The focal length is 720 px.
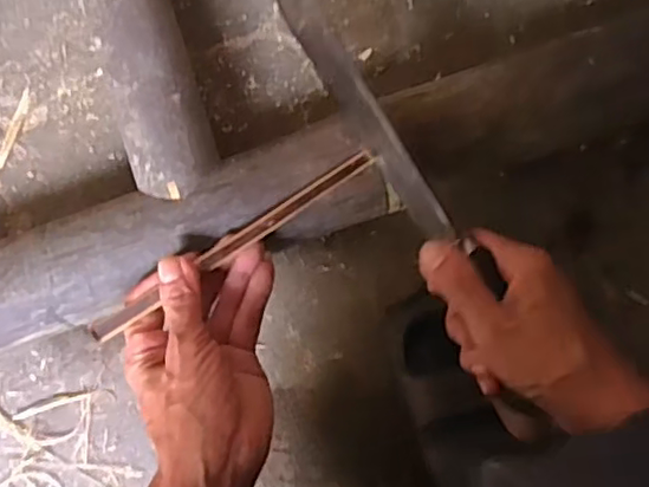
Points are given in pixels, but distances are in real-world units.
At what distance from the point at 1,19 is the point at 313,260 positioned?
0.920 feet

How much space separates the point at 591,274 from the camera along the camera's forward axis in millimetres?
521

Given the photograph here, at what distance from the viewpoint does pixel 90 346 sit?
1.715ft

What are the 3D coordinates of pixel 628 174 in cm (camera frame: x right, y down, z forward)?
(21.4, -4.9, 51.1)

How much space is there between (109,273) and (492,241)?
230 mm

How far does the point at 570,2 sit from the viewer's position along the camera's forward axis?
1.676 ft

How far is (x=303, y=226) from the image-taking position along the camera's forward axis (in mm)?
447

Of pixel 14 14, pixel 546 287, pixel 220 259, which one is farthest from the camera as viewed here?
pixel 14 14

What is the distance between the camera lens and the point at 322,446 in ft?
1.76

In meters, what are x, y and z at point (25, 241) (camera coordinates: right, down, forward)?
(-0.186, -0.001, 0.445)

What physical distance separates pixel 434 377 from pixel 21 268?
10.83 inches

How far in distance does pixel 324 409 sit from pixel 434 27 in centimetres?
28.8

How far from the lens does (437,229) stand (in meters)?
0.41

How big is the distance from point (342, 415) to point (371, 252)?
12.5 cm

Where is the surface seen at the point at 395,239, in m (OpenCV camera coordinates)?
(0.048, -0.003, 0.495)

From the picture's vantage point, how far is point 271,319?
523mm

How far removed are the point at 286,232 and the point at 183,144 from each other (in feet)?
0.28

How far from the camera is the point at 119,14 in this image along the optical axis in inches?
17.11

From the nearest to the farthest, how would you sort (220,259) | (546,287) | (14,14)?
(546,287) → (220,259) → (14,14)

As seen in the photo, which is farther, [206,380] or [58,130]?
[58,130]

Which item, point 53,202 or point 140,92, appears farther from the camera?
point 53,202

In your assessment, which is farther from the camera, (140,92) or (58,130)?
(58,130)

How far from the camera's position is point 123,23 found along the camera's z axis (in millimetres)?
434
